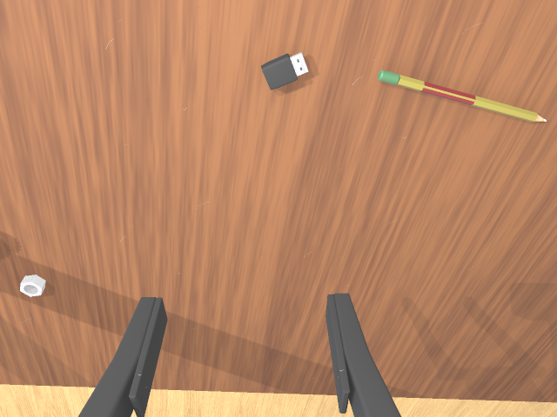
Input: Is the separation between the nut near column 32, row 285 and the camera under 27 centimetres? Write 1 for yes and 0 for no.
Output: 0
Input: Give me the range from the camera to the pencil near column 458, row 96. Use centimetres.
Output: 31.5 centimetres
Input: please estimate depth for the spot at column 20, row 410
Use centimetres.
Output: 194.1 centimetres
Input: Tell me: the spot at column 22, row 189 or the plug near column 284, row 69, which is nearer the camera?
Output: the plug near column 284, row 69
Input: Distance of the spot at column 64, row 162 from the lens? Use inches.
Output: 13.3 inches
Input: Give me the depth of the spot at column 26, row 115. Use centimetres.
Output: 31.1 centimetres
